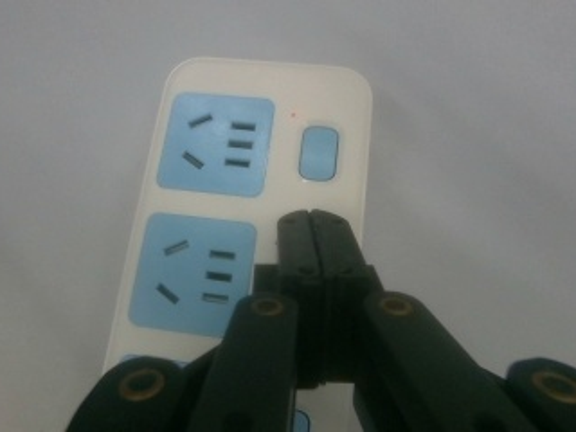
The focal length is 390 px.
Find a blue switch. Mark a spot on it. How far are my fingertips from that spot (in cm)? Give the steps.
Where the fingertips would meet: pixel (305, 238), depth: about 11.2 cm
Blue switch: pixel (317, 153), depth: about 12.3 cm
Ahead = object depth - fingertip depth = 12.3 - 11.2 = 1.1 cm
Right of the fingertips: about 0.5 cm
Down from the fingertips: about -2.6 cm
Distance = sqrt(ahead^2 + right^2 + down^2) = sqrt(1.1^2 + 0.5^2 + (-2.6)^2) = 2.9 cm
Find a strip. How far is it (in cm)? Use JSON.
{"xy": [209, 180], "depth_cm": 12.3}
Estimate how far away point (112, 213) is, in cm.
15.4
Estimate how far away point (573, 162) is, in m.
0.147
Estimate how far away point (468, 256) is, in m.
0.142
